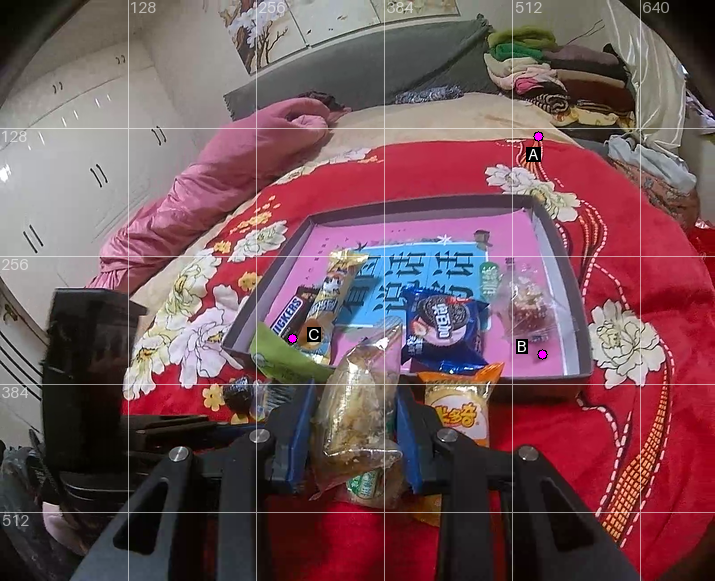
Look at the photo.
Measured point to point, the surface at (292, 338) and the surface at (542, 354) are 8 inches apart.
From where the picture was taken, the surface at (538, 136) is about 19 inches away.
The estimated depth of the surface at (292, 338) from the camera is 10 inches.
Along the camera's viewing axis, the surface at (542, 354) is 6 inches out.
